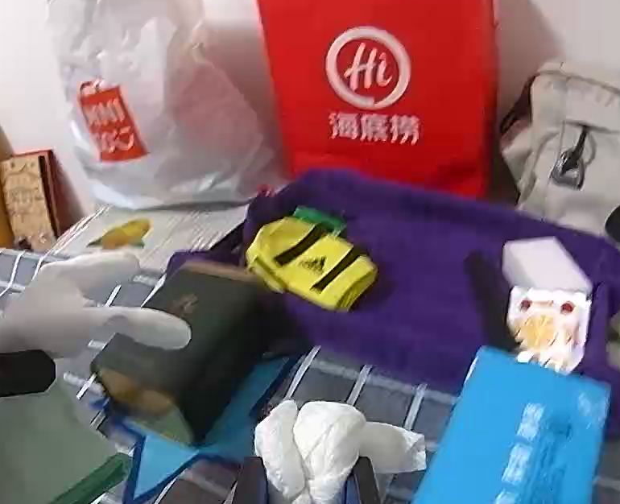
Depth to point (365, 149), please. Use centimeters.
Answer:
52.8 centimeters, roughly.
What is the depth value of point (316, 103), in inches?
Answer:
About 20.6 inches.
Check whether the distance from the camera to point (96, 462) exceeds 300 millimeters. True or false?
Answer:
false
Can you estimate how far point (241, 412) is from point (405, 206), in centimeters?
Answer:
Close to 28.1 centimeters.
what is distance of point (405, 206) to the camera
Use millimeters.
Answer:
The depth is 509 millimeters.
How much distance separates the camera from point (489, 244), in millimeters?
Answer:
About 458 millimeters from the camera.
